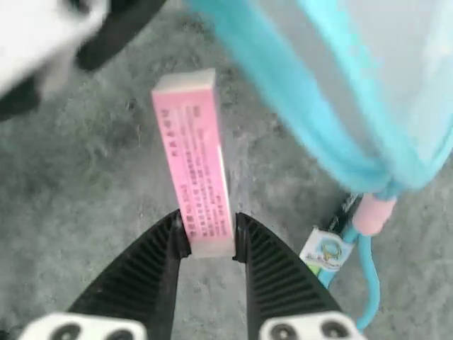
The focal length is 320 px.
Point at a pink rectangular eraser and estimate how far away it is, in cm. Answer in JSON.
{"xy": [197, 156], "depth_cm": 10.8}
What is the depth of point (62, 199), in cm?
20.1
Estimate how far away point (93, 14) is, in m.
0.077
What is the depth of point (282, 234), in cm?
21.7
